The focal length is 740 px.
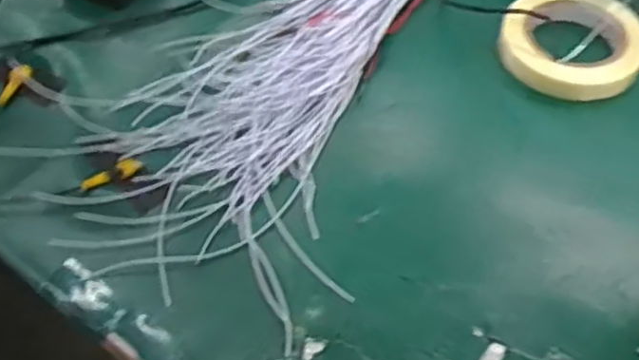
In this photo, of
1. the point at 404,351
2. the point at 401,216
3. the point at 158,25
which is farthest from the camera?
the point at 158,25

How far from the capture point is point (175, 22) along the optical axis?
2.136 feet

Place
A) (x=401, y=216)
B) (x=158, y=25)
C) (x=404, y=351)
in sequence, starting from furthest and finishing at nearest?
1. (x=158, y=25)
2. (x=401, y=216)
3. (x=404, y=351)

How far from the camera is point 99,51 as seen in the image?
637mm

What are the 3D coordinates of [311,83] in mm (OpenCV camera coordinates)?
(-6, -78, 591)

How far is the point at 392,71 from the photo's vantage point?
2.049ft

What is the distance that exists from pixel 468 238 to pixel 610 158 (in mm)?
147

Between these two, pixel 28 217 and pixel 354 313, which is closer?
pixel 354 313

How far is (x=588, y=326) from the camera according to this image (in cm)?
47.4

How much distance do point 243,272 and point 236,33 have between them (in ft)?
0.773

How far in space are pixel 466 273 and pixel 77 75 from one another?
35.9 cm

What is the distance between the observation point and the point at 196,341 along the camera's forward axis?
1.539 feet

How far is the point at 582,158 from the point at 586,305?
0.445ft

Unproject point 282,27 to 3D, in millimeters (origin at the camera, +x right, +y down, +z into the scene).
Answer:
(-32, -133, 636)

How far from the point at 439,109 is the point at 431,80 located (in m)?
0.036

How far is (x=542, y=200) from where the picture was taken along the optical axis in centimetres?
53.5

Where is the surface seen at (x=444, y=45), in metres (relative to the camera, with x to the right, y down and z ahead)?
(0.111, -0.119, 0.648)

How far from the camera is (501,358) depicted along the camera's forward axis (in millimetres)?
464

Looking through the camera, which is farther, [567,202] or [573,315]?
[567,202]

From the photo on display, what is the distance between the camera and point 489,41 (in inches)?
25.79

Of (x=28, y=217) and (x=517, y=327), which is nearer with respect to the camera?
(x=517, y=327)

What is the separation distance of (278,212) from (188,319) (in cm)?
9.9

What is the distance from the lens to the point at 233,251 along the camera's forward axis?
510 millimetres
